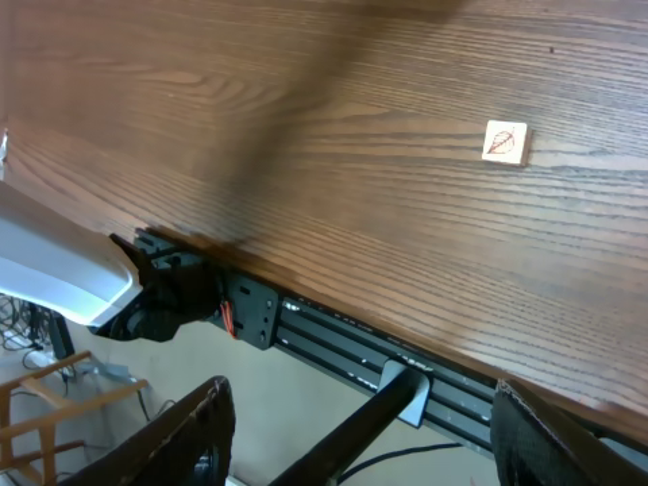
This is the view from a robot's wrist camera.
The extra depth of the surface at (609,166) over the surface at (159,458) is 24.5 centimetres.
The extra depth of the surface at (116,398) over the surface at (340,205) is 157.9 centimetres.
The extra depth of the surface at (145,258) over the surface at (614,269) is 9.6 centimetres.
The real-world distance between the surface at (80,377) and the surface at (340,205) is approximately 226.6 centimetres.
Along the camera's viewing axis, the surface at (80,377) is 223.5 centimetres out.
